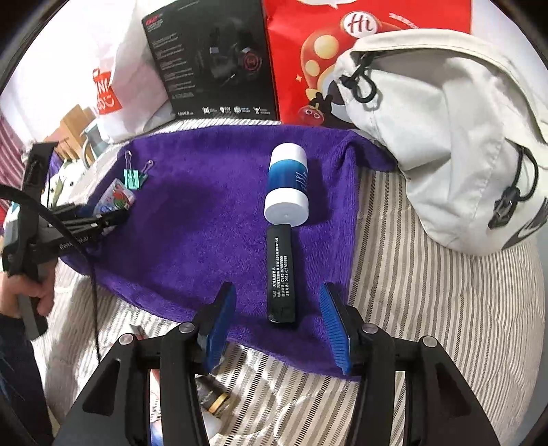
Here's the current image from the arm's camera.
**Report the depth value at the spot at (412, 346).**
The distance between the lens and the spot at (412, 346) is 0.065m.

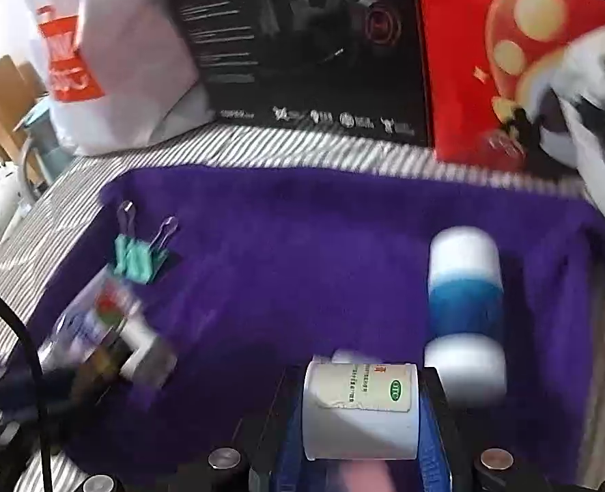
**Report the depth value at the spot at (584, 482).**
The distance between the lens and the spot at (584, 482) is 0.133m.

